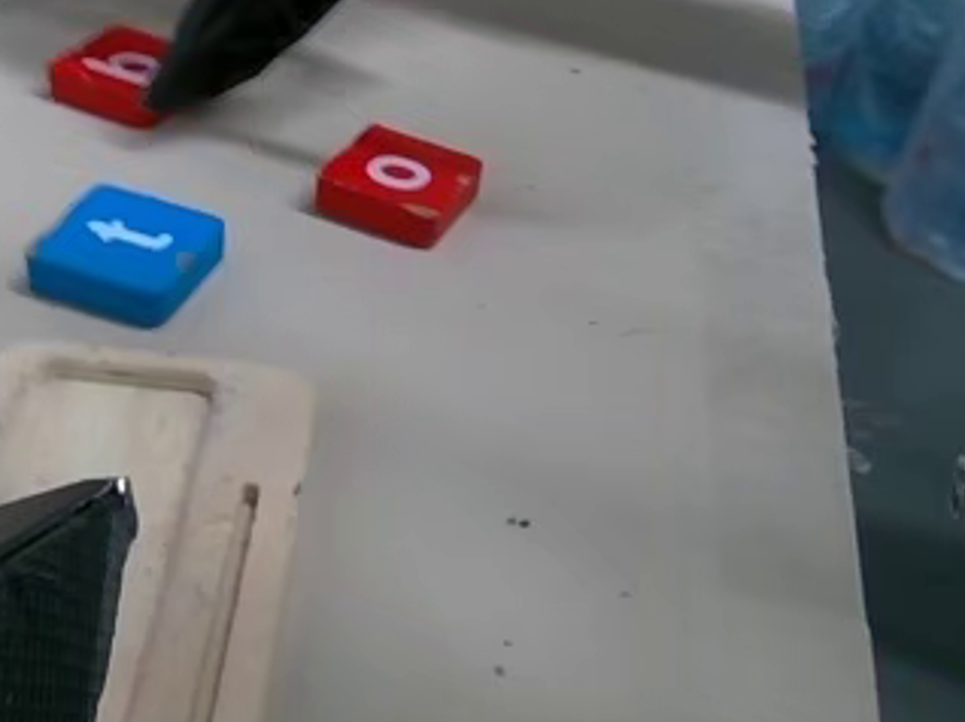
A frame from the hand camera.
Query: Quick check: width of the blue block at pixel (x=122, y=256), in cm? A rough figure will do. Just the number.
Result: 3
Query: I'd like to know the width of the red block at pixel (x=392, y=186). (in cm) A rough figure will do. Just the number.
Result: 3
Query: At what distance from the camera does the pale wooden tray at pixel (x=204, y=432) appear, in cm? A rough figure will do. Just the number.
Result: 21
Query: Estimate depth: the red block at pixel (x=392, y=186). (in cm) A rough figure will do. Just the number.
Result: 27
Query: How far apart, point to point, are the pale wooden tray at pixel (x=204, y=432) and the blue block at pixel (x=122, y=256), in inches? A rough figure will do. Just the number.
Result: 2
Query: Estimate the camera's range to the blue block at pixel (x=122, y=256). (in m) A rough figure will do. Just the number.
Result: 0.23
